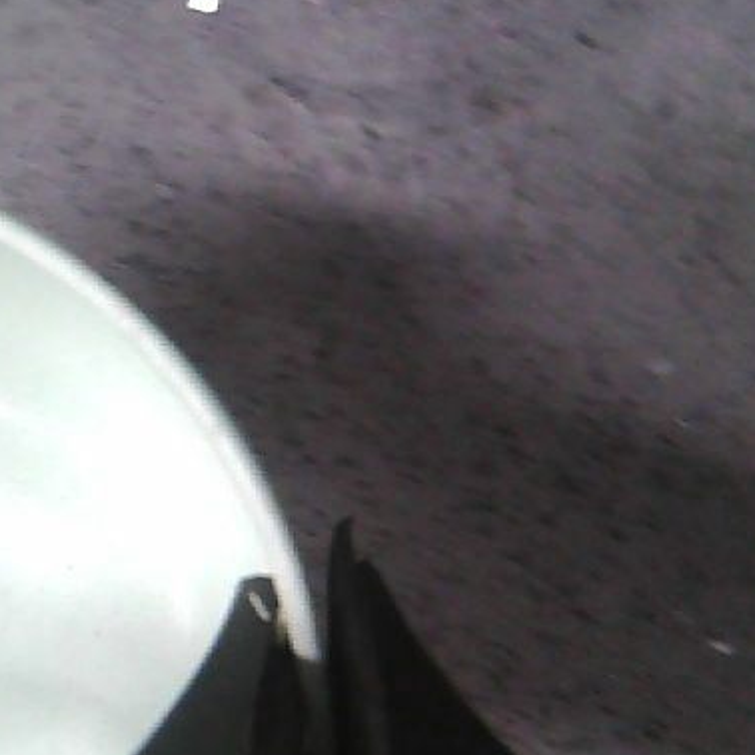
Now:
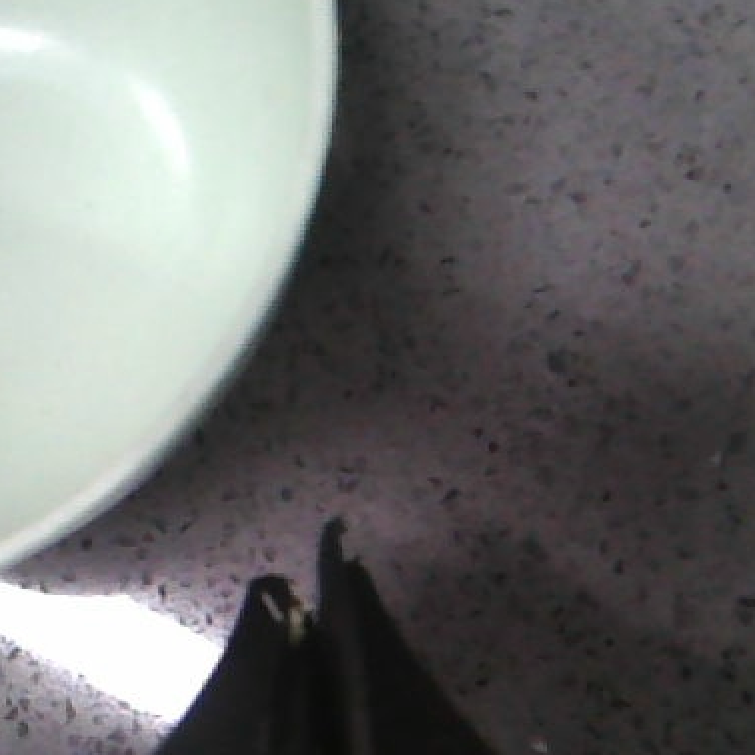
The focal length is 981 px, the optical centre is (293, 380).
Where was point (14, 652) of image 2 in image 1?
out of view
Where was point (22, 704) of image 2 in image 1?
out of view
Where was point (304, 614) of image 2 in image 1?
on the gripper
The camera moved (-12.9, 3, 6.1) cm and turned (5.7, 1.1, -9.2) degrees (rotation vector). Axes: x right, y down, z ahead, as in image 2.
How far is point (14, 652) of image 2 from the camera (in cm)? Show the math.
Match in image 1: out of view, so can't triangulate
Depth by eye: about 16.4 cm
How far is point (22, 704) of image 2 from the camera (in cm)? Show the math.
Match in image 1: out of view, so can't triangulate
Depth by eye: about 16.3 cm
